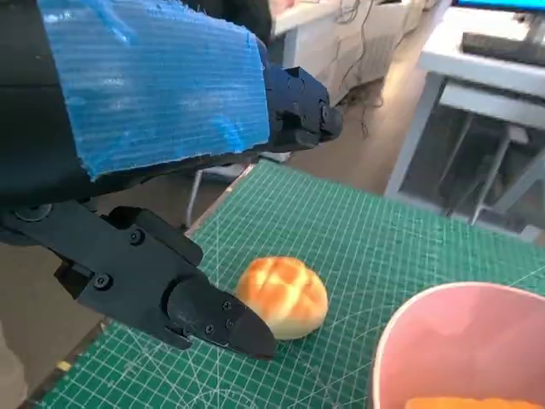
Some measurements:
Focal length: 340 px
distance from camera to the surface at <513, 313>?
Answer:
0.23 m
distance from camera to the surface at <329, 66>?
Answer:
1.93 m
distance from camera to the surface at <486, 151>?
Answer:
1.32 m
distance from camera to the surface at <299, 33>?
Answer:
1.43 m
